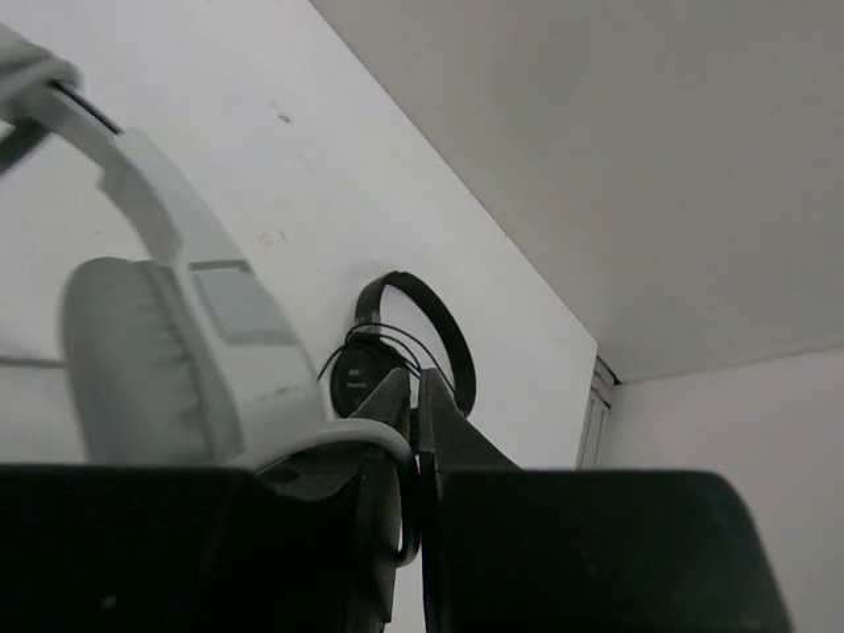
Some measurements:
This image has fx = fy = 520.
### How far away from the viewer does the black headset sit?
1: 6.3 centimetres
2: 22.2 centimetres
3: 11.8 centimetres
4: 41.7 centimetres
4

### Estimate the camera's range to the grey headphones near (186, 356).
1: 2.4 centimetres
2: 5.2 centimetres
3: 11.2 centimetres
3

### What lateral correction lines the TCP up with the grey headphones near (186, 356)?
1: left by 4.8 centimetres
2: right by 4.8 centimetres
1

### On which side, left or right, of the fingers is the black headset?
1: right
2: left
2

